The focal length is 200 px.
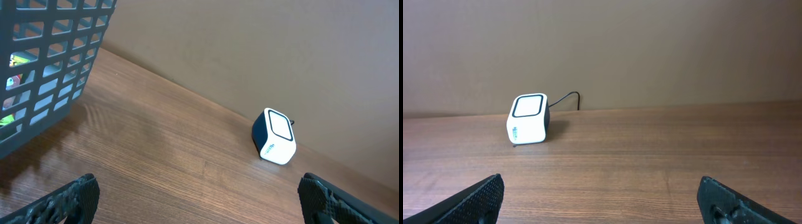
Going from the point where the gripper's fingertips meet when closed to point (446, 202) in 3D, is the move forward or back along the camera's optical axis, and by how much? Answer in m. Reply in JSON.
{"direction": "back", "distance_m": 0.029}

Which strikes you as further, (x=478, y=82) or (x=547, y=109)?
(x=478, y=82)

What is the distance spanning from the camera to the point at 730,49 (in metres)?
0.542

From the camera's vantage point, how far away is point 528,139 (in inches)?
19.09

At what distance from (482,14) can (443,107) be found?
0.361 metres

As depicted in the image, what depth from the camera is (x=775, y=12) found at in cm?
50.0

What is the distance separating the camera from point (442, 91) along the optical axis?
26.11 inches

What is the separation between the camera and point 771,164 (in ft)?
1.189

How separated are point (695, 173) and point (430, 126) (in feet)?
2.511

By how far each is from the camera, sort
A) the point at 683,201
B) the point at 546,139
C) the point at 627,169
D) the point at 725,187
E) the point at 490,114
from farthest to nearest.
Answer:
the point at 490,114 → the point at 546,139 → the point at 627,169 → the point at 683,201 → the point at 725,187

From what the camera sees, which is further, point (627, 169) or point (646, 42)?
point (646, 42)

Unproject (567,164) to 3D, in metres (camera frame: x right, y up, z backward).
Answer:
(-0.068, -0.108, -0.410)

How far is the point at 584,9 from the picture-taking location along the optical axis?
20.76 inches

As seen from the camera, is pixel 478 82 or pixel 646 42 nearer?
pixel 646 42

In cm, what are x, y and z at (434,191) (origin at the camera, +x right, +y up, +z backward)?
(-30.6, -14.9, -36.9)

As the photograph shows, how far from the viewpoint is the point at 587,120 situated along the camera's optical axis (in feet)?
1.908

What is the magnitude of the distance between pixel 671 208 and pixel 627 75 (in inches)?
15.28

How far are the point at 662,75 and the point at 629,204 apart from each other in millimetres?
396

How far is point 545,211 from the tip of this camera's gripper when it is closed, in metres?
0.262

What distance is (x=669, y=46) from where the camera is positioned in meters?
0.551

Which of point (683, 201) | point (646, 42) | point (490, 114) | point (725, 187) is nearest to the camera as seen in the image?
point (725, 187)

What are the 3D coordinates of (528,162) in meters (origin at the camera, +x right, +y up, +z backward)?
(-0.151, -0.108, -0.424)

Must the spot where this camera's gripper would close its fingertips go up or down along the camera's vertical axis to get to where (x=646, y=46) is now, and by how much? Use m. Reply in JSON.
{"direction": "up", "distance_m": 0.213}

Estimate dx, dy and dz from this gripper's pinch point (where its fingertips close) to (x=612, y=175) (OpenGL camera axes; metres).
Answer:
(0.021, -0.083, -0.276)

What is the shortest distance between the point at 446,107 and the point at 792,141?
3.200ft

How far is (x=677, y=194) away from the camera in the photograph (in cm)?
32.1

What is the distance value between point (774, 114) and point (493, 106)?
32.77 inches
